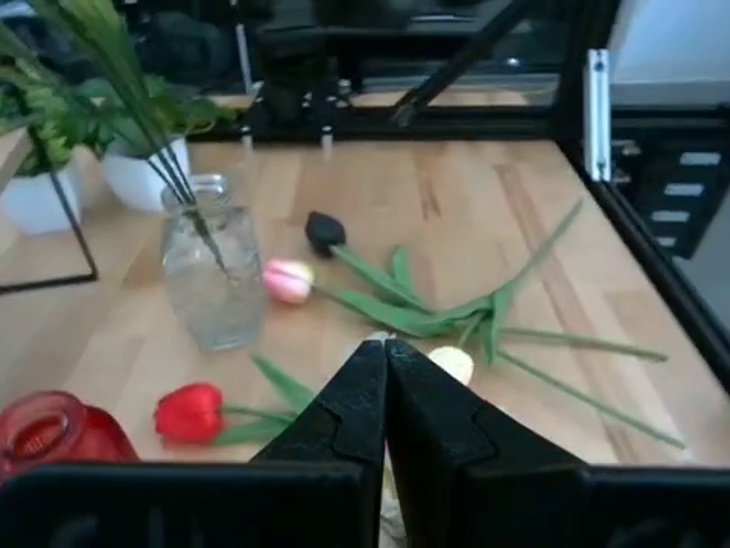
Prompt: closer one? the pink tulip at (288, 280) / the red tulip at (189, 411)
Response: the red tulip

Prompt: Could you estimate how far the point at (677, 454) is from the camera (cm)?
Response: 32 cm

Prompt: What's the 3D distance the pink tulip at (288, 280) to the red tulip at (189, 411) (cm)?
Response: 14 cm

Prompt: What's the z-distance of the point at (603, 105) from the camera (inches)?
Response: 24 in

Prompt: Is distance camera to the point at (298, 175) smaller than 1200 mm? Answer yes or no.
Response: yes

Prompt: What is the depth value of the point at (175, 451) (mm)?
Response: 308 mm

